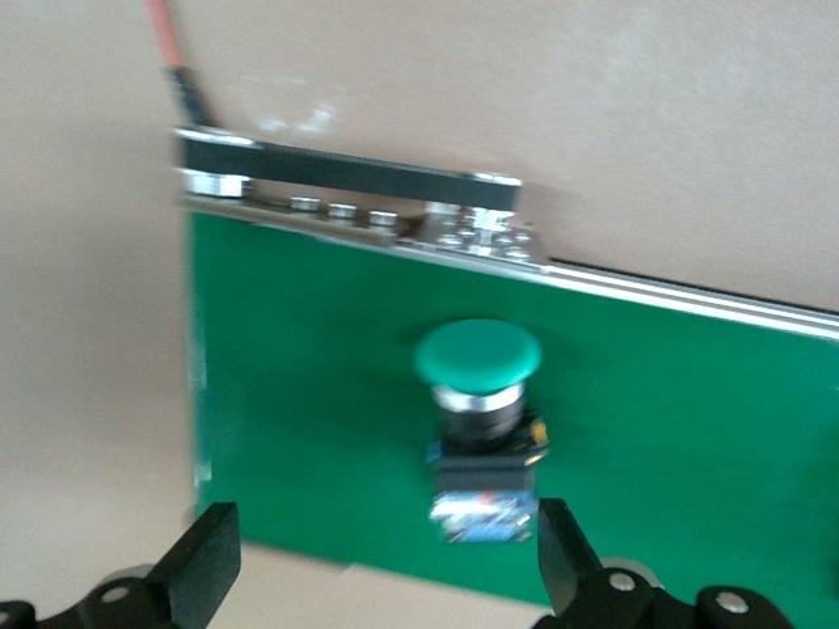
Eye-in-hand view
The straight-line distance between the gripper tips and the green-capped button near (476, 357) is 2.3 inches.
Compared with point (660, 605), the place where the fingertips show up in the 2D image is higher.
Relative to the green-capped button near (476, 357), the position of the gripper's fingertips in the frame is lower.
